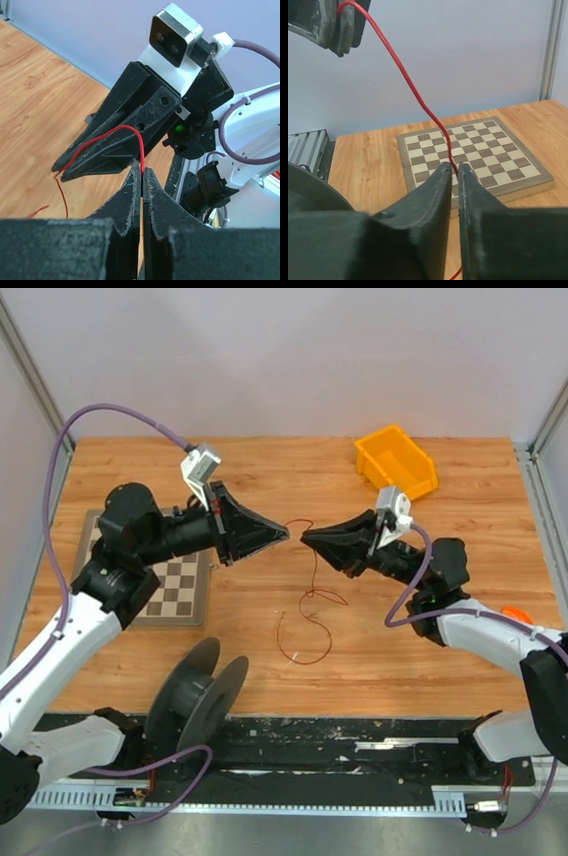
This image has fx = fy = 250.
Query: How far away along the pointing direction is the checkerboard at (472, 151) from the gripper fingertips? Write numbers in words.
Result: eleven inches
